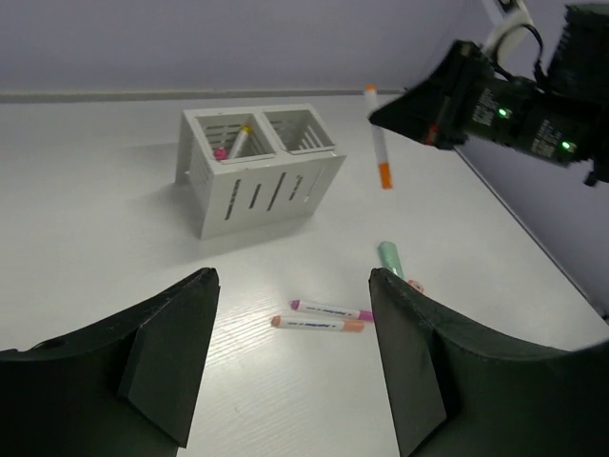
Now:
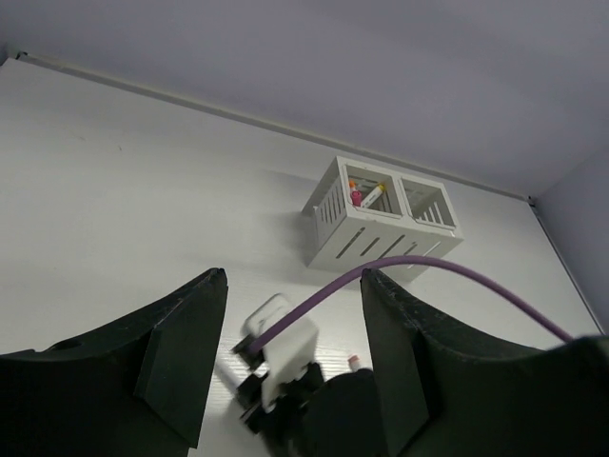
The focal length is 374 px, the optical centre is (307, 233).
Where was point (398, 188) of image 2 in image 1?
[263, 124]
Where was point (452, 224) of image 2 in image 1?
[330, 143]
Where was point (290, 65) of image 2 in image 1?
[97, 15]
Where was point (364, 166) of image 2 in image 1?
[219, 111]
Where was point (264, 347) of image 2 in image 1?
hidden
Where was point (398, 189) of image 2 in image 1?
[263, 126]
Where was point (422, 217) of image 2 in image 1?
[301, 146]
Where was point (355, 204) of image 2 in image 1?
[220, 158]
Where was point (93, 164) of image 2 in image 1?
out of view
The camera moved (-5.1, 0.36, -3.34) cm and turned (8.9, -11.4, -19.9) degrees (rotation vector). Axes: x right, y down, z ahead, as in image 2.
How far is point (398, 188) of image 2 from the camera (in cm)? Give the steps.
Match in image 1: (263, 124)
Lens distortion: small
Corrected for the turn = (263, 124) rotated by (-8.9, 11.4, 19.9) degrees = (365, 188)
Disparity in x = 365 - 398 = -33 px
Pixels from centre = 365 - 307 = 58 px
Depth = (focal length * move right - pixels from centre * move ahead) / disparity = (374 * (-5.1) - 58 * (-3.34)) / (-33) = (-1907.4 - (-193.72)) / (-33) = -1713.68 / (-33) = 51.9 cm
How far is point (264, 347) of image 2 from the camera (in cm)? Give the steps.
Match in image 1: hidden, so can't triangulate
Depth: about 26.6 cm
